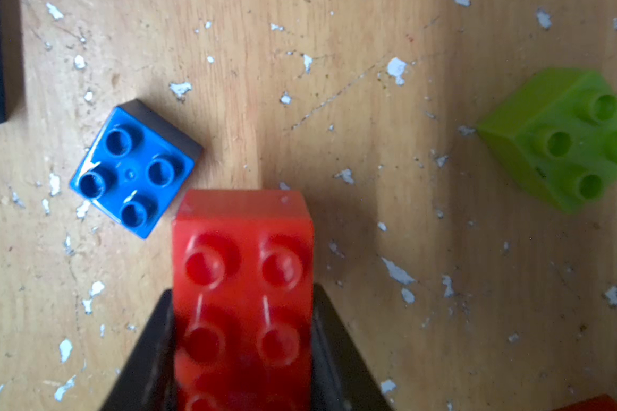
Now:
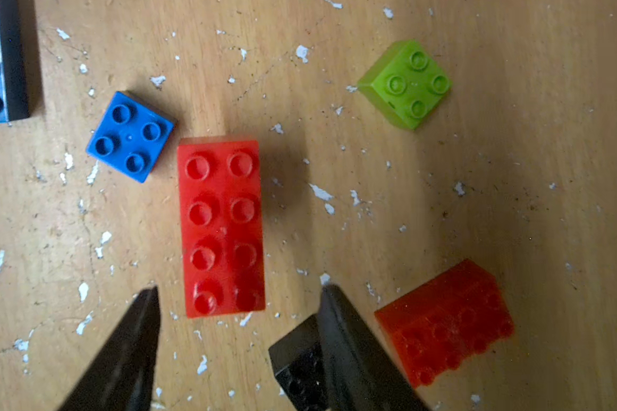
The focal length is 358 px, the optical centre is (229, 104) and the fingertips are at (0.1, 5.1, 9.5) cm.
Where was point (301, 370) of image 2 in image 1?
out of view
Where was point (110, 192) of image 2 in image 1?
[105, 232]
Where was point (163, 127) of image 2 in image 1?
[178, 167]
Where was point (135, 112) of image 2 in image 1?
[140, 140]
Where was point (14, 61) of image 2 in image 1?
out of view
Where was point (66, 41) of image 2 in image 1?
[58, 21]
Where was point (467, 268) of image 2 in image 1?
[603, 408]
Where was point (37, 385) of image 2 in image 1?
out of view
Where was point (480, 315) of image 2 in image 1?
out of view
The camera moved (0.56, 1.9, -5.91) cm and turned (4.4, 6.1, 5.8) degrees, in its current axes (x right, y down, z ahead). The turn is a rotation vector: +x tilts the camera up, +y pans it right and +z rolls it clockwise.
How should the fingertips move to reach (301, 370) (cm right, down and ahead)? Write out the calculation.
Same point in image 1: out of view, so can't triangulate
Depth ≈ 18.0 cm
Right of the camera ≈ 3.6 cm
Down from the camera ≈ 12.5 cm
Offset = (right, down, depth) - fingertips = (3.6, 12.5, 18.0) - (0.1, 5.1, 9.5) = (3.5, 7.4, 8.5) cm
Would closing now pinch that exact spot? no
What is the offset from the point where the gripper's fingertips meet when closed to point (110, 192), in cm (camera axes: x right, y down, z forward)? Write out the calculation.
Same point in image 1: (105, 232)
Lens distortion: small
Corrected for the turn = (105, 232) rotated by (-4.4, -6.1, -5.8) degrees = (72, 285)
Disparity in y = 285 - 192 = 93 px
Pixels from centre = 285 - 104 = 181 px
Depth = (focal length × move down - pixels from centre × move ahead) / disparity = (358 × 1.9 - 181 × (-5.91)) / 93 = (680.2 - (-1069.71)) / 93 = 1749.91 / 93 = 18.8 cm
Right of the camera ≈ -6.3 cm
Down from the camera ≈ 4.3 cm
Offset = (right, down, depth) - fingertips = (-6.3, 4.3, 18.8) - (0.1, 5.1, 9.5) = (-6.4, -0.8, 9.3) cm
Would closing now pinch that exact spot? no
